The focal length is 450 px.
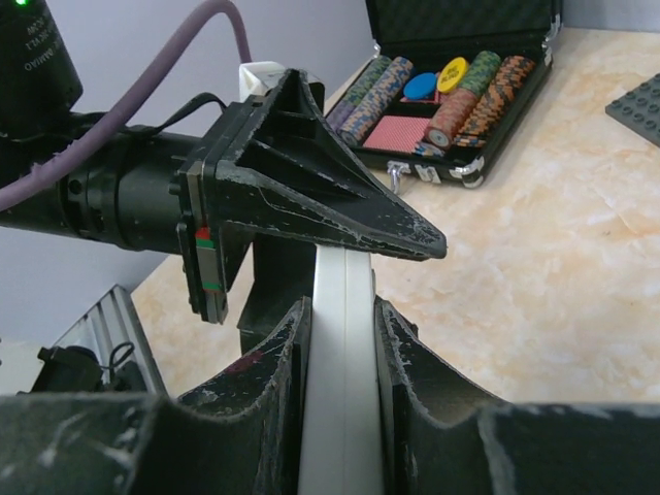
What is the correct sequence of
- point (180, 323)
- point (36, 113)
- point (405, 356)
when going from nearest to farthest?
point (405, 356), point (36, 113), point (180, 323)

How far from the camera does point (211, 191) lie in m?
0.15

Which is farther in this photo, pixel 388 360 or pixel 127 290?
pixel 127 290

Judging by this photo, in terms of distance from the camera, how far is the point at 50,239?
72.1 cm

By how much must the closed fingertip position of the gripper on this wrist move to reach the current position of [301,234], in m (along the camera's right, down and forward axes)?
(-0.015, -0.026, 0.008)

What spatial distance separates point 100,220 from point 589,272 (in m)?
0.37

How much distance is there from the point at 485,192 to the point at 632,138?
0.494ft

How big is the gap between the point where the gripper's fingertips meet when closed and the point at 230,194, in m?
0.06

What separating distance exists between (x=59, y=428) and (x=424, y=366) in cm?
7.0

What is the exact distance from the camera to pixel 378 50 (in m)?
0.72

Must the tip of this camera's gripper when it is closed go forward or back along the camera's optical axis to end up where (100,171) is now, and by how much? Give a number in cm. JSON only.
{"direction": "forward", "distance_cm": 4.2}

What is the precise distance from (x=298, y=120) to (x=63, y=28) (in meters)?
0.60

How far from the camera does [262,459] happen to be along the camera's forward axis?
0.06m

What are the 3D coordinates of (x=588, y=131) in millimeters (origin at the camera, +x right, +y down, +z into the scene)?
(275, -124, 456)

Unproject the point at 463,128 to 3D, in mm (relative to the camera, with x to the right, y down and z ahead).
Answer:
(154, -137, 505)

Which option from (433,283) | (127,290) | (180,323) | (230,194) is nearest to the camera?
(230,194)

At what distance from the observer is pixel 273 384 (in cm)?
8.0

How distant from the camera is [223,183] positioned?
0.493ft

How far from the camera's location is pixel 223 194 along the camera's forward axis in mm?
153

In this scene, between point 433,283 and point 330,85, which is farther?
point 330,85

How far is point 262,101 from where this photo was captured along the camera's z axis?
0.19m

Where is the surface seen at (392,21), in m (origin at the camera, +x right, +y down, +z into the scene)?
(0.097, -0.350, 0.683)

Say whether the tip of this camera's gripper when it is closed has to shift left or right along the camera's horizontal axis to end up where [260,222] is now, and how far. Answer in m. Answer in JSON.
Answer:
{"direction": "left", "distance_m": 0.030}

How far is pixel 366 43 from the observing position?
2.793 feet

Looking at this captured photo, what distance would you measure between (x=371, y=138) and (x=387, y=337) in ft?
1.76

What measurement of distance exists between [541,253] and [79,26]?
0.66m
